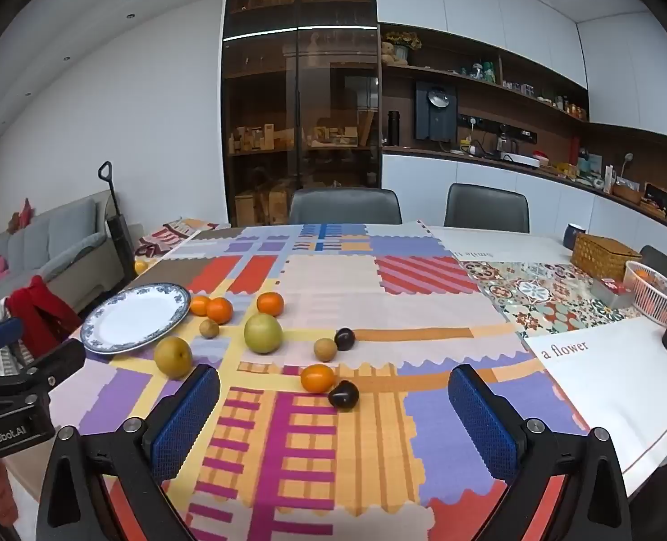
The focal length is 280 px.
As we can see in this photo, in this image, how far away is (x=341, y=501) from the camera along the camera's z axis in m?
0.16

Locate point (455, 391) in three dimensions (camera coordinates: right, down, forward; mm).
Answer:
(48, 47, 94)

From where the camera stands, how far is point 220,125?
124.3cm

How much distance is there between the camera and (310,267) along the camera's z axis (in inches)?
21.92

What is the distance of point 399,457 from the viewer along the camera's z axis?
19.5cm

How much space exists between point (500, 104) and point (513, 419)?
2083 mm

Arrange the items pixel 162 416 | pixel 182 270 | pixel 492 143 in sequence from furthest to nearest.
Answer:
pixel 492 143 → pixel 182 270 → pixel 162 416

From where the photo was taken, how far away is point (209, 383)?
9.2cm

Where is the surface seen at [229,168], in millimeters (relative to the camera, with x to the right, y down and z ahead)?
(-567, -567, 1379)

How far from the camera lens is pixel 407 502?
0.15m

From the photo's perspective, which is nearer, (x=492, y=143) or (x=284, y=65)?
(x=284, y=65)

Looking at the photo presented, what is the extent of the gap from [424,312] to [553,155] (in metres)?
2.11

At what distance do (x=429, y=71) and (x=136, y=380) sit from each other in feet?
5.70

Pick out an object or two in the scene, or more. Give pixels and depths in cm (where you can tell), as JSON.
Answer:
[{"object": "dark mug", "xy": [573, 235]}, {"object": "small orange", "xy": [317, 377], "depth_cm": 26.2}, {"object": "wicker box", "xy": [600, 255]}, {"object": "pink mesh basket", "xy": [655, 298]}]

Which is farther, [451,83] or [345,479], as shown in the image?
[451,83]

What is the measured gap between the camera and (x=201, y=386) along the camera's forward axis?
0.09 meters

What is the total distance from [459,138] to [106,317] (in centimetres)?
190.4

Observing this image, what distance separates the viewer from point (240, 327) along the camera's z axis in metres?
0.37
